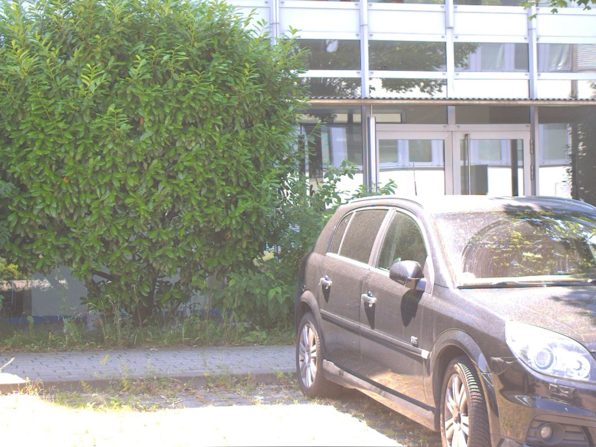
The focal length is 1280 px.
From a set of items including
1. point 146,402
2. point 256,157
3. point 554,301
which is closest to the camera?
point 554,301

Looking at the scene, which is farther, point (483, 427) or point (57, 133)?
point (57, 133)

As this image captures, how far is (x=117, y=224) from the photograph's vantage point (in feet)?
38.0

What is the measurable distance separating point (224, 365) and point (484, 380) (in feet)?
15.3

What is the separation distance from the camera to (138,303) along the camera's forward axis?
40.2 feet

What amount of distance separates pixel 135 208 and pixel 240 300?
137cm

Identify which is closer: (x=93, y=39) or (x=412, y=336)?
(x=412, y=336)

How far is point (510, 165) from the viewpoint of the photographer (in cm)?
2153

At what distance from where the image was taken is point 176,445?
7.63 meters

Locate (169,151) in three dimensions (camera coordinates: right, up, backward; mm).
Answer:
(-1164, 653, -11597)

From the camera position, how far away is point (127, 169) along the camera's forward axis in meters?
11.5

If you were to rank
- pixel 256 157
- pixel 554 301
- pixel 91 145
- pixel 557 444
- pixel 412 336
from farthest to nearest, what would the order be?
1. pixel 256 157
2. pixel 91 145
3. pixel 412 336
4. pixel 554 301
5. pixel 557 444

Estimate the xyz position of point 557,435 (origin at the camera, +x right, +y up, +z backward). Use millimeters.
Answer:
(1196, -971, -5876)

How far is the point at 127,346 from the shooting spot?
1162 cm

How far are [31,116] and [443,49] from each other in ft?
24.5

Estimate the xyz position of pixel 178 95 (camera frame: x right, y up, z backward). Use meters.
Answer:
(-1.09, 1.16, -11.67)

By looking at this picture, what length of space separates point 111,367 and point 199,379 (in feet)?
2.25

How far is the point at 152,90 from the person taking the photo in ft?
37.8

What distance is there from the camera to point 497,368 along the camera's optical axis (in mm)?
6200

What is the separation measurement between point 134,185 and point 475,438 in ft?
19.3

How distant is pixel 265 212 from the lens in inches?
472

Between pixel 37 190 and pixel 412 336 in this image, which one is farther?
pixel 37 190

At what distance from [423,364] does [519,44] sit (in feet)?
35.3
